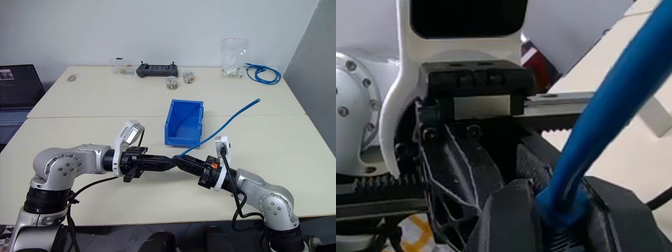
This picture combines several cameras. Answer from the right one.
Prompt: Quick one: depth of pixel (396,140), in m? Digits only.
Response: 0.185

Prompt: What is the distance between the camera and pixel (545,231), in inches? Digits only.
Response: 3.4

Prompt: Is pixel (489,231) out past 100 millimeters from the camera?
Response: No

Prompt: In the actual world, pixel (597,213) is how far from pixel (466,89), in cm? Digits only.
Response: 9.0

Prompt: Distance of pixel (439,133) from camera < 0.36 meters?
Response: Yes

